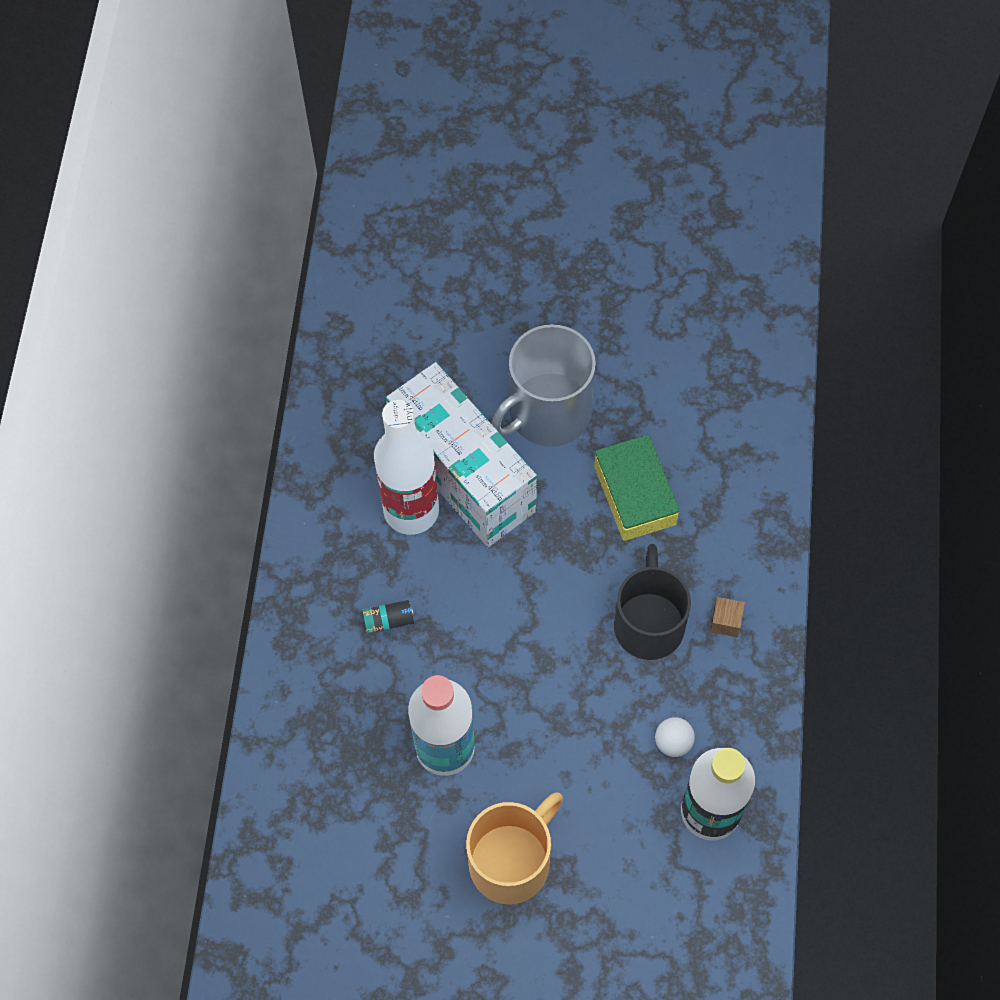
[request] Could you estimate how far the bottle @ [442, 726] is from the camera (meters)? Tell me briefly.
[reply] The depth is 1.75 m.
[request] Along the viewing direction, how far away is the battery @ [388, 616] (meters)? Tell me briefly.
[reply] 1.92 m, roughly.
[request] Work out how far the mug @ [511, 850] is from the bottle @ [442, 726]. (Unit: meters) Tell me briefly.
[reply] Just about 0.18 m.
